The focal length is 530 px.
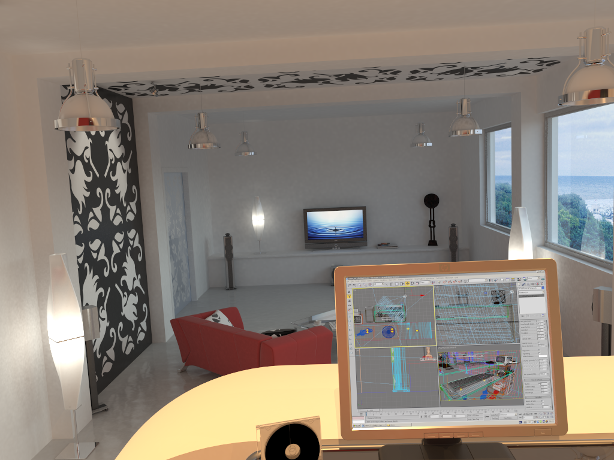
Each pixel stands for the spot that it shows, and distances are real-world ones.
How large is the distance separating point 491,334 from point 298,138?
10746 mm

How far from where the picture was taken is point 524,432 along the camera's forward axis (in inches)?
42.3

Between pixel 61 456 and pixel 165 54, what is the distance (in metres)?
3.61

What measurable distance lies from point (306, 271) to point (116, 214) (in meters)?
5.32

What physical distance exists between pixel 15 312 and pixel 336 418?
4.02 m

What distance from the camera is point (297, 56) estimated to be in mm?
4493

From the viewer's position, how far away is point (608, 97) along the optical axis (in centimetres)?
290

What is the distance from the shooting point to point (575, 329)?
246 inches

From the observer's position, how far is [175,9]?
356cm

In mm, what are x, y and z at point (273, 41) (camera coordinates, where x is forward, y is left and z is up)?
(4488, 286, 1591)

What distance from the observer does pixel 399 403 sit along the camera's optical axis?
1.10 metres

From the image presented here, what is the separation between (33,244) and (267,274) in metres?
6.81

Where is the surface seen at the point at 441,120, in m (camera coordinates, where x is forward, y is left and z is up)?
(11.41, -2.89, 2.35)

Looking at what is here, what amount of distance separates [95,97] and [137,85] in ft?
11.3

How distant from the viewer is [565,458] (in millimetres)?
1167

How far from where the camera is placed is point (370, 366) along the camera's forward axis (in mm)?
1103

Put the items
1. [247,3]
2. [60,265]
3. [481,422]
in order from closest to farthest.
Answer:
[481,422] < [247,3] < [60,265]

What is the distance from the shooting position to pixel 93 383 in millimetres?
5472

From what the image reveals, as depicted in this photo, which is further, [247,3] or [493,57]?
[493,57]

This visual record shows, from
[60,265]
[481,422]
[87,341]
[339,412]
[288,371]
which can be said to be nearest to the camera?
[481,422]

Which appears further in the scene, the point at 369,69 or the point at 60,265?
the point at 369,69

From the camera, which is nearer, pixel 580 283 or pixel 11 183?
pixel 11 183

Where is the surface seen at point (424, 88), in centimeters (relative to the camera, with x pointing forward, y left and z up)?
(718, -159, 191)
